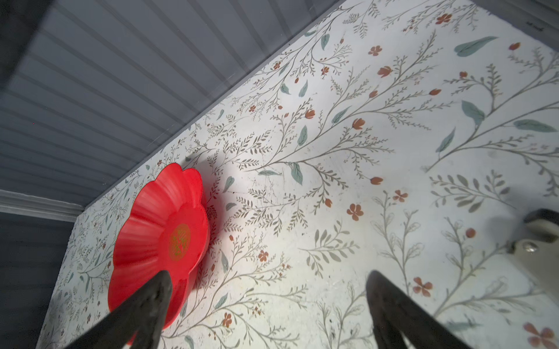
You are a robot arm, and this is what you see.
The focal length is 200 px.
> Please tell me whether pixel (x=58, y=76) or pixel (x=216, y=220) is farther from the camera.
Pixel (x=58, y=76).
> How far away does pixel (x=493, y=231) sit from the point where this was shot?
156 mm.
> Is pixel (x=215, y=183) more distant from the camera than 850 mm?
No.
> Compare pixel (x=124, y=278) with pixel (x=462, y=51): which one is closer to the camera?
Pixel (x=462, y=51).
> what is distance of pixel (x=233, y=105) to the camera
415 mm.
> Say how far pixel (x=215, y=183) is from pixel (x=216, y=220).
66 mm.
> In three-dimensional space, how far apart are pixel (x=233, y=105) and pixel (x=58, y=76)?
348 mm.
